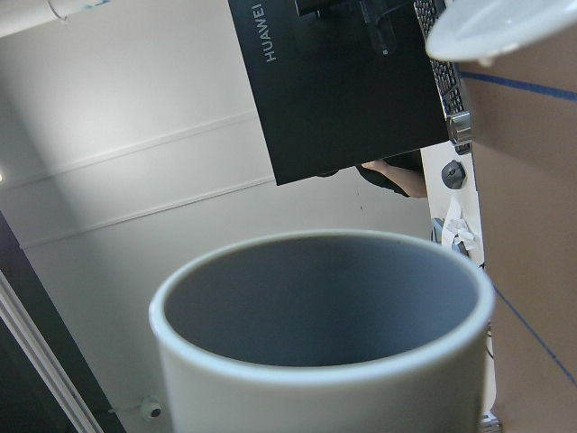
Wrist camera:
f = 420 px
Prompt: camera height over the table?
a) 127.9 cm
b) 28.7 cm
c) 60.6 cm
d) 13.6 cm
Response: b

